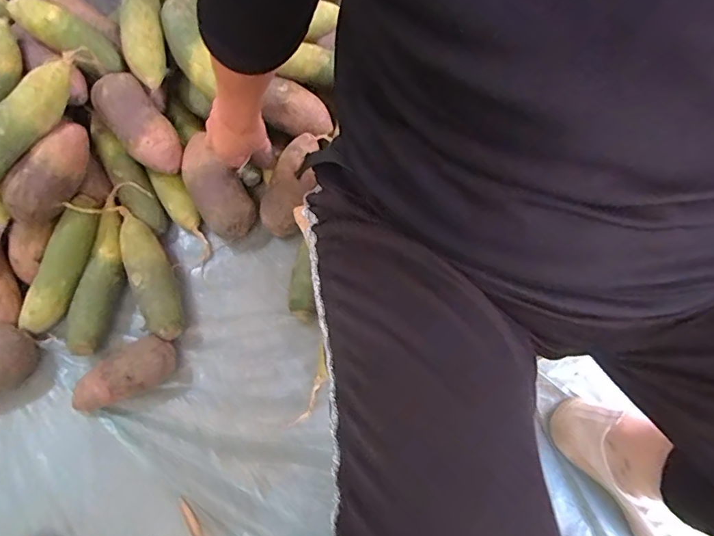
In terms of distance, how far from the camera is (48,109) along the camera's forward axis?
0.59 m

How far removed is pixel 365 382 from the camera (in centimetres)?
28.3

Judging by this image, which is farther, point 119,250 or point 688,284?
point 119,250

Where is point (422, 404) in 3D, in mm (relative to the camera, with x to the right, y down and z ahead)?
(37, 79, 274)

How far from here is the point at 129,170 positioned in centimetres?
66.0

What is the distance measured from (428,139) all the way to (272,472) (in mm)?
463

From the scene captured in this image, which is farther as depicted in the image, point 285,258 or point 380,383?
point 285,258

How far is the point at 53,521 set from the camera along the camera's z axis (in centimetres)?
55.0

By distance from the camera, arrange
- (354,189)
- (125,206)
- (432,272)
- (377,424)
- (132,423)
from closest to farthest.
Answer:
(377,424)
(432,272)
(354,189)
(132,423)
(125,206)

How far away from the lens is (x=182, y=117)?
734 millimetres

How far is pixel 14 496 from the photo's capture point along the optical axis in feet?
1.84

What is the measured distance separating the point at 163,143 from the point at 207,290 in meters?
0.22

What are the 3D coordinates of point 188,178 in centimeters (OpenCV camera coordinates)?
(-24.2, -12.7, 66.3)

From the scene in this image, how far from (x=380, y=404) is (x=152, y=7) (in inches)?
27.00

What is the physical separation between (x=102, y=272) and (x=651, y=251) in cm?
63.8

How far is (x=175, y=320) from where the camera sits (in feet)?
2.00

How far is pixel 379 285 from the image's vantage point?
313 mm

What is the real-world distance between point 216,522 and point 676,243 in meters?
0.56

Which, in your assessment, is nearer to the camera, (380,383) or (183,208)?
(380,383)

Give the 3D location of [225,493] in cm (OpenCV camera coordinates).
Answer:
(-16.7, 28.4, 57.6)

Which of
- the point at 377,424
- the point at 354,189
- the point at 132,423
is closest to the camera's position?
the point at 377,424

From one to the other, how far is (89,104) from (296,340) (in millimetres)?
453

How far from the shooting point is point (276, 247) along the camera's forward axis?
2.338ft
